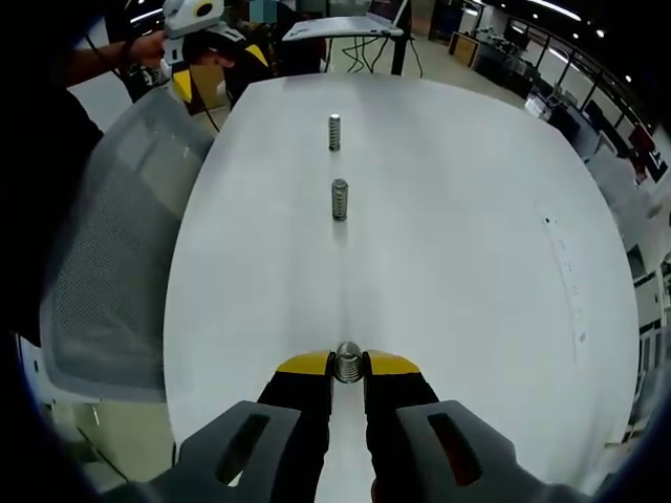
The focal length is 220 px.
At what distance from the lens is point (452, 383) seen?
0.577 ft

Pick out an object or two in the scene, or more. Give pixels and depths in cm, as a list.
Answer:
- spring [346,363]: 10.9 cm

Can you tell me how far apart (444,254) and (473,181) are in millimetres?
146

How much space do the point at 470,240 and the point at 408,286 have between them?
104 mm

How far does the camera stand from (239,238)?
9.25 inches

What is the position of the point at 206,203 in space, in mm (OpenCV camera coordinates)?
(-188, -71, 256)

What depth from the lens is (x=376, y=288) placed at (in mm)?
215

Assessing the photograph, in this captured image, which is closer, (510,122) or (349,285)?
(349,285)

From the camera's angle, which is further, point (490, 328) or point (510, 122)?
point (510, 122)

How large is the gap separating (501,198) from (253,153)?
0.388 meters

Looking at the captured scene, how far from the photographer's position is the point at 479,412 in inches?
6.27

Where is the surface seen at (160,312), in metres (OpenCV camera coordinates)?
(-0.261, 0.081, 0.230)

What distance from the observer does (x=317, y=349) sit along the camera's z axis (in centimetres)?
19.1

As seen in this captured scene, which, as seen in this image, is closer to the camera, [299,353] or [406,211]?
[299,353]

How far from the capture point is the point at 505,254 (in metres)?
0.233

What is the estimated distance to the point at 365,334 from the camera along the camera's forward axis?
197mm

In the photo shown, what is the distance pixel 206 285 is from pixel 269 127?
0.280 metres

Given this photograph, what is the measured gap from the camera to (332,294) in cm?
21.2
